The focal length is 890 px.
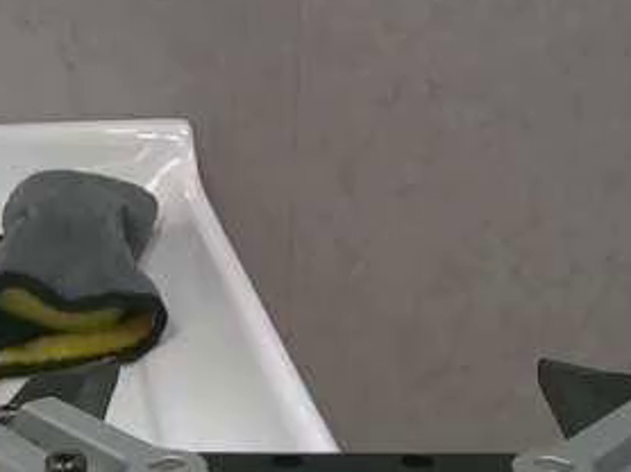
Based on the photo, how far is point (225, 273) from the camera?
1.474 ft

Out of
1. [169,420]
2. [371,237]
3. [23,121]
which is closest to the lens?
[169,420]

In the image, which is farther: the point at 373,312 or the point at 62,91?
the point at 373,312

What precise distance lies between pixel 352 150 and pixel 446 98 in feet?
0.271

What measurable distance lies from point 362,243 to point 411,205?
5.0 cm

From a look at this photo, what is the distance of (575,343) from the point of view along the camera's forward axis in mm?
801

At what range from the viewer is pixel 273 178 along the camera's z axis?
0.663 meters

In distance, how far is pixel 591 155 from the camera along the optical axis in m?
0.734

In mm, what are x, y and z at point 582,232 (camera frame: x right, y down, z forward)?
(225, -4, 759)

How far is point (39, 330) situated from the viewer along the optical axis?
0.435 m

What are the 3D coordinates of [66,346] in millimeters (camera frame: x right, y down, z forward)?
(-122, 54, 435)

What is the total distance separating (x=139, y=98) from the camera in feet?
1.998

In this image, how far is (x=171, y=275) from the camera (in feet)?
1.580

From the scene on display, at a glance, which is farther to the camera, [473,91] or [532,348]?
[532,348]

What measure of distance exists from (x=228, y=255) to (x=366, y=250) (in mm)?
259

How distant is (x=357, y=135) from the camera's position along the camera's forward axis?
2.197 feet

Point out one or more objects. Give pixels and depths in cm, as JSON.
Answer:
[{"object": "towel", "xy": [60, 271], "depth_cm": 42.6}]

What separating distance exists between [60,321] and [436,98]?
0.361m
